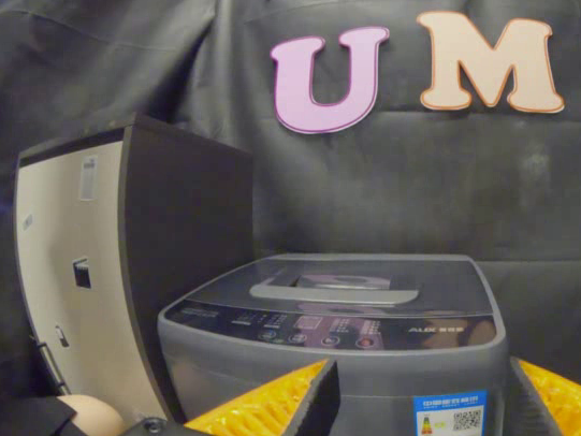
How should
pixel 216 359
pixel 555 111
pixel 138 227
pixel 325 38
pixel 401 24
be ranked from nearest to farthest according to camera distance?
pixel 216 359, pixel 138 227, pixel 555 111, pixel 401 24, pixel 325 38

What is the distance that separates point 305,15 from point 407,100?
42.8cm

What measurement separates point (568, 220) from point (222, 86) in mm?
944

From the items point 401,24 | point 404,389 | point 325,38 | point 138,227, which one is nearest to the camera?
point 404,389

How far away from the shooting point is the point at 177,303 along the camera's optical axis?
0.404 metres

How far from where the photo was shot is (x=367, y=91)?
73.1 centimetres

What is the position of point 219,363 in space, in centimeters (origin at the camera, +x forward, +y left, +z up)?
(30.5, 7.9, -15.0)

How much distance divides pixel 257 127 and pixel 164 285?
0.583 m

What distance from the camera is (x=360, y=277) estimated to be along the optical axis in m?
0.464

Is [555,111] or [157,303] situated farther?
[555,111]

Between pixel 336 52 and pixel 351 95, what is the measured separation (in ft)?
0.483

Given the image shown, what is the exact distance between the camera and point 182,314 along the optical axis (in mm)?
371

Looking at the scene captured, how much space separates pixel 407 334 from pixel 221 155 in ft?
1.302

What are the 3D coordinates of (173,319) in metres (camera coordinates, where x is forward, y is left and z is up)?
(0.353, 0.135, -0.117)

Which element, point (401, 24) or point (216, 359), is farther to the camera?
point (401, 24)

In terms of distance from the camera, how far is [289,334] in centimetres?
30.4

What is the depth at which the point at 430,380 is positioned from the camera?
0.236m

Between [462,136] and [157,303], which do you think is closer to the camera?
[157,303]

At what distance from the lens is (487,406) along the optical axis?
0.226 meters

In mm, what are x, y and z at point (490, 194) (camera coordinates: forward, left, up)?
(635, -403, 58)

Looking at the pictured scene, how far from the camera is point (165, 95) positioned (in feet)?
2.899

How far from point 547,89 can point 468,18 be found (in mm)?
272

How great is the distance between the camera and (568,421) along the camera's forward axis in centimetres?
6.5
